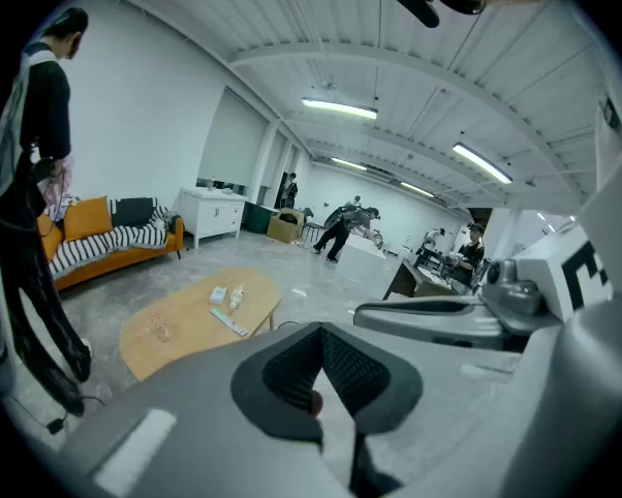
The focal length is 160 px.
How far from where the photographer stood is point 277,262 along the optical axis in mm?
2431

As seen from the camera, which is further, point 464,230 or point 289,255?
point 464,230

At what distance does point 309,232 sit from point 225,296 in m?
4.15

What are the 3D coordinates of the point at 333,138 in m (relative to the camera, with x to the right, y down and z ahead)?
(0.591, -3.070, 3.783)

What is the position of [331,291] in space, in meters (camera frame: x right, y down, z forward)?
(0.272, 0.588, 2.085)

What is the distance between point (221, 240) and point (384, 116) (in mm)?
3565

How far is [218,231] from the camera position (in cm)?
234.7

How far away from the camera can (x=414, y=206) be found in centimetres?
448.2

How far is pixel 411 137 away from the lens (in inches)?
88.89

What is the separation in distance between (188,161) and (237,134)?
4.005ft

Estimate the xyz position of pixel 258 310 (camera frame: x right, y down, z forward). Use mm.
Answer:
(-297, 349, 839)

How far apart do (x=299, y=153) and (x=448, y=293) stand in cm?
527.0

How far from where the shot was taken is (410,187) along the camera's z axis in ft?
14.02

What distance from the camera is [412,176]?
3.81 m

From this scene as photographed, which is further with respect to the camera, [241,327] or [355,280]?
[355,280]

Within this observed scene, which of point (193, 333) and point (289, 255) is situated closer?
point (193, 333)

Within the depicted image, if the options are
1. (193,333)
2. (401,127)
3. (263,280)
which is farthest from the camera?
(401,127)

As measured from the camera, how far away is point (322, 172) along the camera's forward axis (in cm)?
494.9

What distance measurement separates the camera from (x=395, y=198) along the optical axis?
15.119 feet

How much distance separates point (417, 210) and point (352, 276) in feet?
12.48

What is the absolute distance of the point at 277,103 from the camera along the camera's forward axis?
2.52 m

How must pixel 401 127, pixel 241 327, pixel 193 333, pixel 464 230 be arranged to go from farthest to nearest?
pixel 464 230
pixel 401 127
pixel 241 327
pixel 193 333

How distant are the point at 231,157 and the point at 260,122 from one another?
1115 mm
